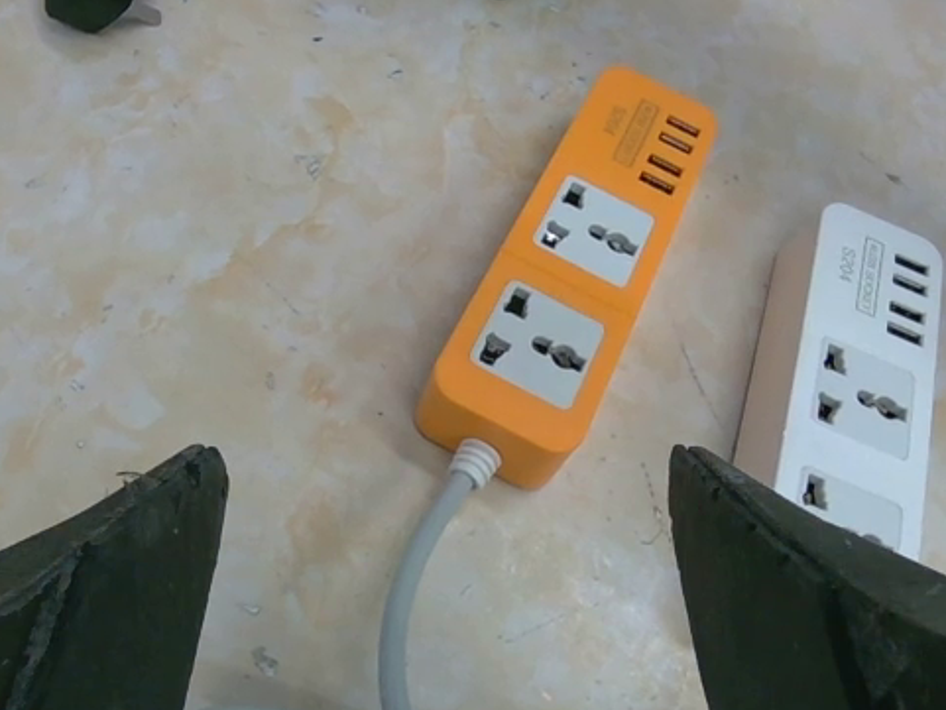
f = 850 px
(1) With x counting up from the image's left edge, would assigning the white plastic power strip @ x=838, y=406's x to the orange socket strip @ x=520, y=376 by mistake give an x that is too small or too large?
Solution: too large
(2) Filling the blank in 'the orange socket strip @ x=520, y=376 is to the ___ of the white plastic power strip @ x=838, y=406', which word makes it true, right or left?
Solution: left
